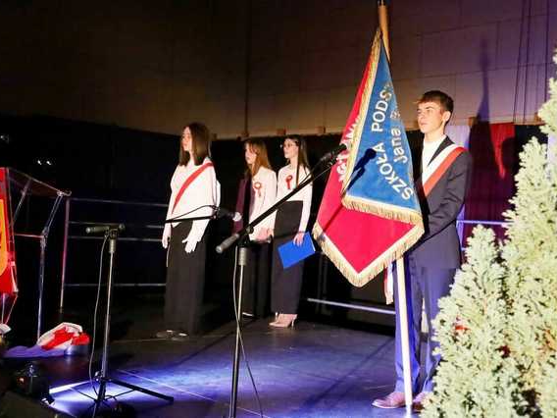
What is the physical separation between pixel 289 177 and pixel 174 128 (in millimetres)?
3362

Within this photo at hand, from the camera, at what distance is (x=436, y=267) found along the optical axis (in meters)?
3.16

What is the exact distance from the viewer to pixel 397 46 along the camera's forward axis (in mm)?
7276

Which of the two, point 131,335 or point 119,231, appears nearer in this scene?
point 119,231

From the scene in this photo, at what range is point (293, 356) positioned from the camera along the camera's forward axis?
4468 mm

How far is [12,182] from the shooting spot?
416 cm

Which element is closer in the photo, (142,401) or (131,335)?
(142,401)

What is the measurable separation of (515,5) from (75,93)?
4824mm

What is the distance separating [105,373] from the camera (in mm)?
3055

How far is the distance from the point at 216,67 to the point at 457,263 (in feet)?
21.4

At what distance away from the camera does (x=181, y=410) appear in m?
3.07

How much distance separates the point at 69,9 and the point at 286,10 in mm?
2647

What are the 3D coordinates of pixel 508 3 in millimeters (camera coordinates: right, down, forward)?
(2199, -1965, 6371)

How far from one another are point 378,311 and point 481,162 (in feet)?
5.21

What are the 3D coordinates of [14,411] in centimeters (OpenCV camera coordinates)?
(-109, 83, 276)

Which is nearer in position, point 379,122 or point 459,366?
point 459,366

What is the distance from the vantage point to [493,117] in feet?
20.8

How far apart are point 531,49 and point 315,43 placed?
2.81 metres

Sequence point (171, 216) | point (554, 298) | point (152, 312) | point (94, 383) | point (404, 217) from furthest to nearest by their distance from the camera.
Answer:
1. point (152, 312)
2. point (171, 216)
3. point (94, 383)
4. point (404, 217)
5. point (554, 298)

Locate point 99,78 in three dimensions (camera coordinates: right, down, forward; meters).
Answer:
(-2.13, -1.55, 7.96)

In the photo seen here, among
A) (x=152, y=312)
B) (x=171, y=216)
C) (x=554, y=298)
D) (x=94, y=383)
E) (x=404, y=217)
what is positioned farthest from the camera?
(x=152, y=312)

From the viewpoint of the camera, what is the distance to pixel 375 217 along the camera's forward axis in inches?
127

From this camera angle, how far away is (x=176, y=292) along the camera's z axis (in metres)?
5.09
